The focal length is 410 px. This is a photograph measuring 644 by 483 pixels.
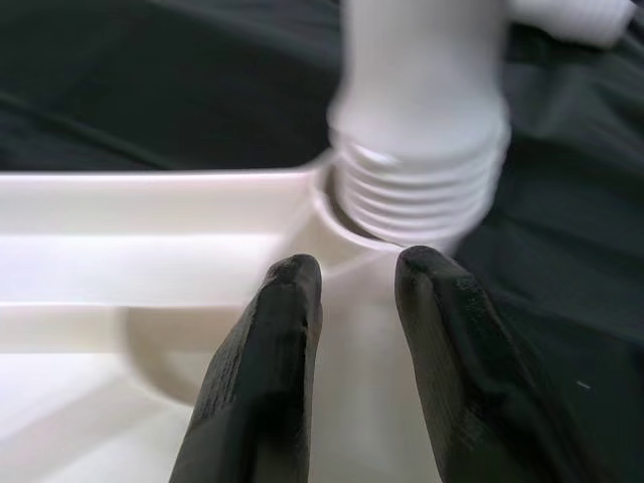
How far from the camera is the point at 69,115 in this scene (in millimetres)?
235

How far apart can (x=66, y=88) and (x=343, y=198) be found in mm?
232

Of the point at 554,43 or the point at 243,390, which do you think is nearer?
the point at 243,390

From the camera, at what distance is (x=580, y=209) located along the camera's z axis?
0.180 meters

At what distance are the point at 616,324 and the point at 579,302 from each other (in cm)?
1.4

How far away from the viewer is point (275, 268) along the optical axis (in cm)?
9.3

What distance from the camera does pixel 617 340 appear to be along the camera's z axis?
5.78 inches

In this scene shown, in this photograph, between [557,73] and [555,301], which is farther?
[557,73]

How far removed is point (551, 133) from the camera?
8.22 inches

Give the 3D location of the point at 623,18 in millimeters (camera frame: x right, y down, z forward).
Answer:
(179, -133, 247)

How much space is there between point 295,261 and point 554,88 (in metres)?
0.216

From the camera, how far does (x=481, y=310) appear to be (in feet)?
0.221

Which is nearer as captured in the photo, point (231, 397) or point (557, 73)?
point (231, 397)

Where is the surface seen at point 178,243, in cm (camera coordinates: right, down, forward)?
(-5.2, 0.1, 14.7)

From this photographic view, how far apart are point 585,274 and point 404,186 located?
10.6 centimetres

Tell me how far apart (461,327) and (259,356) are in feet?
0.103

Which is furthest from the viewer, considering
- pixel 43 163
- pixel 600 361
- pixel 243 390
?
pixel 43 163

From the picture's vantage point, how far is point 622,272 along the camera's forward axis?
0.533 ft

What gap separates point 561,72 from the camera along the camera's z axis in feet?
0.791

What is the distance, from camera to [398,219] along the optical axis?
0.109m

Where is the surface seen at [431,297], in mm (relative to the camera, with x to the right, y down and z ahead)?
(19, 10, 72)

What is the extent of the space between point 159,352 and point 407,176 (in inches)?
3.58

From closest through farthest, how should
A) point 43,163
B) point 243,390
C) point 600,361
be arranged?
point 243,390 → point 600,361 → point 43,163
